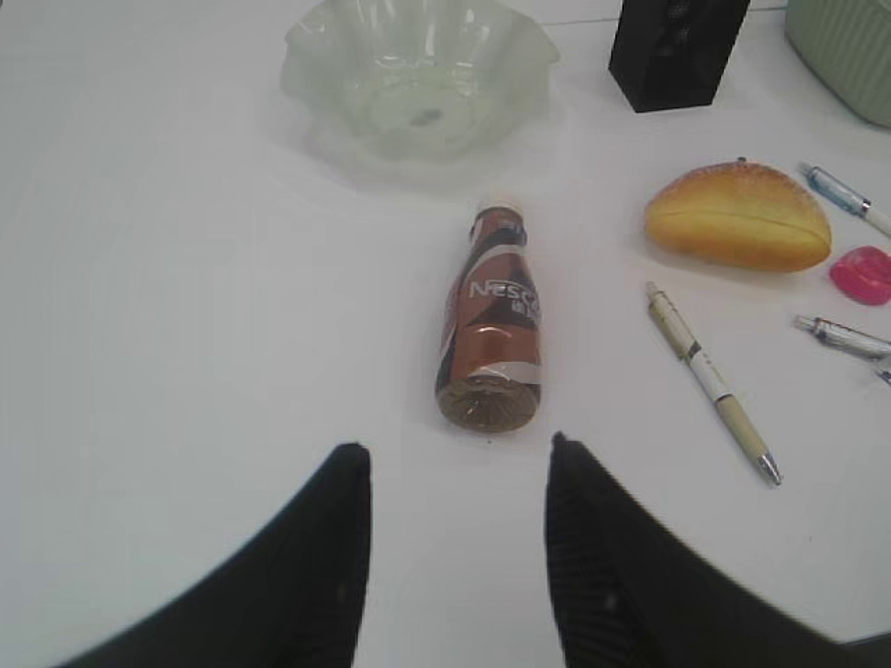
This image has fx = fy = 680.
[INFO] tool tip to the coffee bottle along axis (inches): 9
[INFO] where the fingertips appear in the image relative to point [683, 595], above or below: above
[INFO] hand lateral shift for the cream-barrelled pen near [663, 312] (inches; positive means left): -5
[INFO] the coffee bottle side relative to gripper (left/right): right
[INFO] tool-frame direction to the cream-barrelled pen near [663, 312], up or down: down
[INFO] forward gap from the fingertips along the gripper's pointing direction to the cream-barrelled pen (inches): 12
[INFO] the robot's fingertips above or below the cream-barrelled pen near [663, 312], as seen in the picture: below
